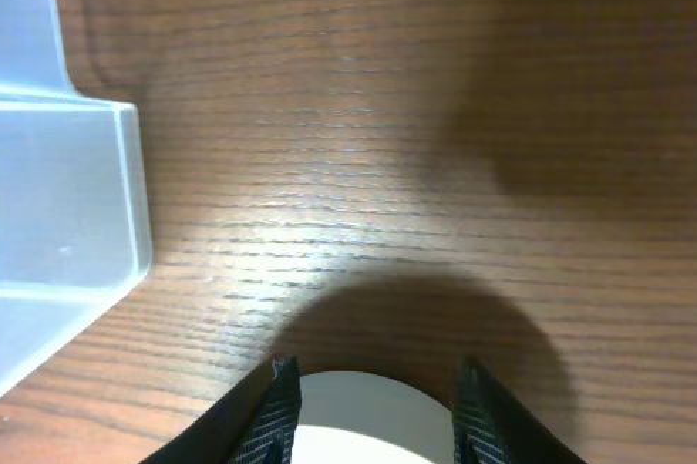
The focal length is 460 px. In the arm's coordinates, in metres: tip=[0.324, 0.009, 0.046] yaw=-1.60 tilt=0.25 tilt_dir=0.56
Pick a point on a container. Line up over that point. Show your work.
Container: at (37, 252)
Spot straight below the gripper: (396, 290)
Error right in the picture ≈ -0.133 m
Error up in the picture ≈ 0.006 m
Picture right, in the arm's axes = (cos(yaw), sin(yaw)) = (cos(-1.60), sin(-1.60)) = (-0.029, -1.000)
Picture up, in the arm's axes = (-sin(yaw), cos(yaw)) = (1.000, -0.029)
Move = error right × picture right + error up × picture up = -0.133 × (-0.029, -1.000) + 0.006 × (1.000, -0.029) = (0.010, 0.133) m
Goal = tip + move = (0.324, 0.009) + (0.010, 0.133) = (0.334, 0.142) m
Distance to move = √(0.010² + 0.133²) = 0.133 m
Lined up already (within 0.02 m)? 0.133 ≥ 0.02, so no
